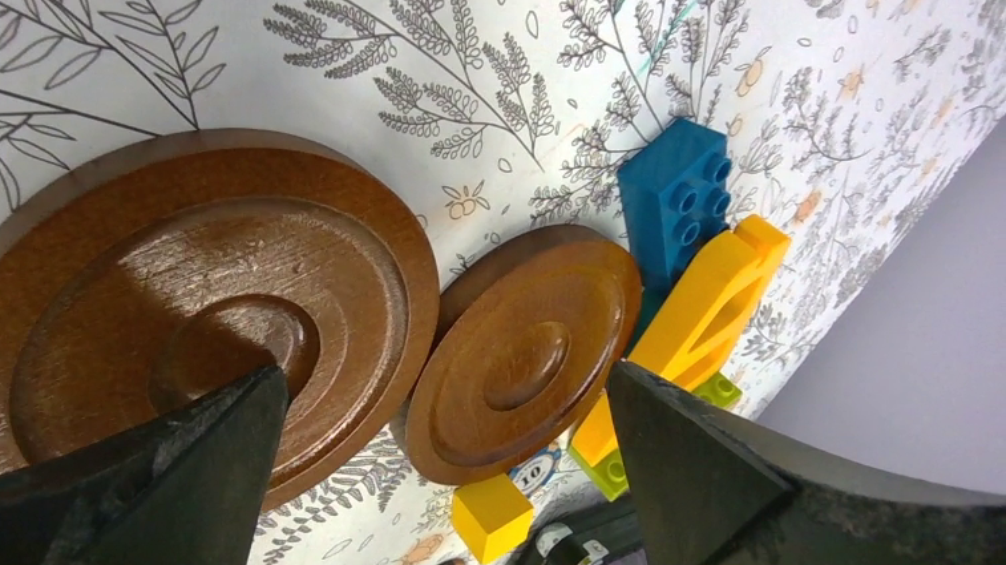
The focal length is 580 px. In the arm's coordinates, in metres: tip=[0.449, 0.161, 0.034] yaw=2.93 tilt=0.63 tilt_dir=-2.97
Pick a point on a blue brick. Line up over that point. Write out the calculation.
Blue brick: at (675, 197)
Going straight down, the gripper lands at: (409, 337)
Gap right in the picture ≈ 0.095 m
Gap up in the picture ≈ 0.018 m
Picture right, in the arm's axes = (cos(yaw), sin(yaw)) = (cos(2.93), sin(2.93)) = (-0.978, 0.210)
Picture up, in the arm's axes = (-sin(yaw), cos(yaw)) = (-0.210, -0.978)
Move = gap right × picture right + gap up × picture up = 0.095 × (-0.978, 0.210) + 0.018 × (-0.210, -0.978) = (-0.097, 0.002) m
New position = tip + move = (0.449, 0.161) + (-0.097, 0.002) = (0.352, 0.163) m
Length of the move = √((-0.097)² + 0.002²) = 0.097 m
Lined up to begin with (within 0.02 m)? 0.097 ≥ 0.02, so no
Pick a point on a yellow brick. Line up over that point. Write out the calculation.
Yellow brick: at (491, 511)
Going straight down, the gripper lands at: (409, 337)
Gap right in the picture ≈ 0.031 m
Gap up in the picture ≈ -0.110 m
Picture right, in the arm's axes = (cos(yaw), sin(yaw)) = (cos(2.93), sin(2.93)) = (-0.978, 0.210)
Picture up, in the arm's axes = (-sin(yaw), cos(yaw)) = (-0.210, -0.978)
Move = gap right × picture right + gap up × picture up = 0.031 × (-0.978, 0.210) + (-0.110) × (-0.210, -0.978) = (-0.007, 0.114) m
New position = tip + move = (0.449, 0.161) + (-0.007, 0.114) = (0.442, 0.275) m
Length of the move = √((-0.007)² + 0.114²) = 0.114 m
Lined up to begin with (within 0.02 m)? 0.114 ≥ 0.02, so no
